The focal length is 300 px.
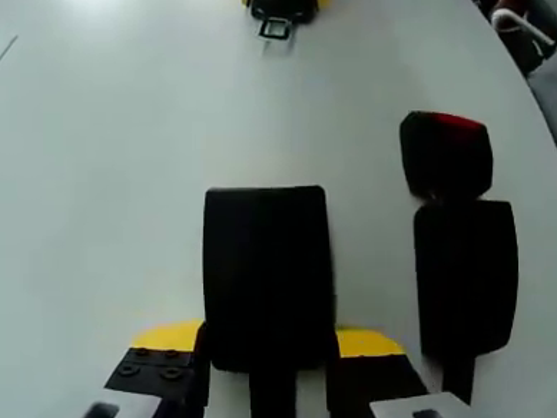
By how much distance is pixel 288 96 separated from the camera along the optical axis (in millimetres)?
181

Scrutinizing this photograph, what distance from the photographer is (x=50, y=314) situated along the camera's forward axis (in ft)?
0.410

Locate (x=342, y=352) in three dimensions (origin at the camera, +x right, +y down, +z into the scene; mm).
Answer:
(20, 45, 86)

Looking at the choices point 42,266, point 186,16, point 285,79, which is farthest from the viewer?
point 186,16

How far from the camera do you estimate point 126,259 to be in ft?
0.459

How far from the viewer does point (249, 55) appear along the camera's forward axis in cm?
19.3

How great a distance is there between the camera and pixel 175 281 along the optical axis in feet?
0.454

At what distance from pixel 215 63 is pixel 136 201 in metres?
0.109

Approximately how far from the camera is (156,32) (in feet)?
0.664

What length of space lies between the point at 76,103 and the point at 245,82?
0.410ft

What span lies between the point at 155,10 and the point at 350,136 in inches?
8.23

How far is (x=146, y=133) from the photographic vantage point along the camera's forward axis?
167mm

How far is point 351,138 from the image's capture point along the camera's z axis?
17.2cm

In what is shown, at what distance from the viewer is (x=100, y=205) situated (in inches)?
5.88

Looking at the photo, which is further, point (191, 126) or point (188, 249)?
point (191, 126)

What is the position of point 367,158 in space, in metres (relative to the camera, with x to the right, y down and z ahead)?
(0.051, -0.028, 0.167)

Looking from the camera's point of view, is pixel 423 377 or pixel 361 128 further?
pixel 361 128

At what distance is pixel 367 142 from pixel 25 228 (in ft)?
0.714

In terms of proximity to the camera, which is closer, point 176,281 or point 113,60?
point 176,281

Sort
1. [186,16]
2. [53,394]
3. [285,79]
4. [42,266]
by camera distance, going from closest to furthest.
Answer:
[53,394]
[42,266]
[285,79]
[186,16]

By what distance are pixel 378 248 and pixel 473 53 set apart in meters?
0.219

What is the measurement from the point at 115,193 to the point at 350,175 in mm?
131

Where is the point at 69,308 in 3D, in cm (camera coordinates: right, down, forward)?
(-10.9, 5.6, 12.8)
